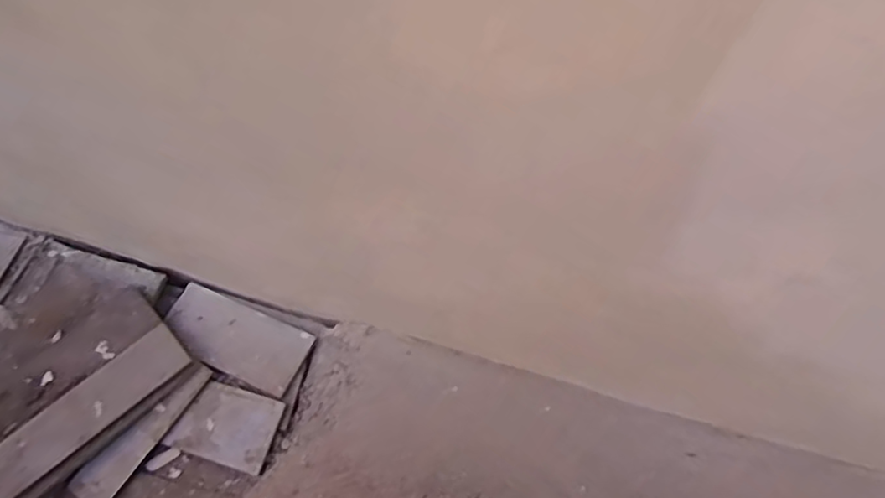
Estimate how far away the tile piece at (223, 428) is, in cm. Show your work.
Edge pixels: (164, 436), (260, 470)
Actual size ≈ 12.1 cm
Size in pixels = √((260 − 164)² + (470 − 436)²) = 102 px
Focal length ≈ 660 px
Depth = focal length × actual size / size in pixels = 660 × 12.1 / 102 = 78.3 cm
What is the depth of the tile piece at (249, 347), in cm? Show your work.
Edge pixels: (172, 306), (298, 369)
Actual size ≈ 17.9 cm
Size in pixels = √((298 − 172)² + (369 − 306)²) = 141 px
Depth = focal length × actual size / size in pixels = 660 × 17.9 / 141 = 83.8 cm
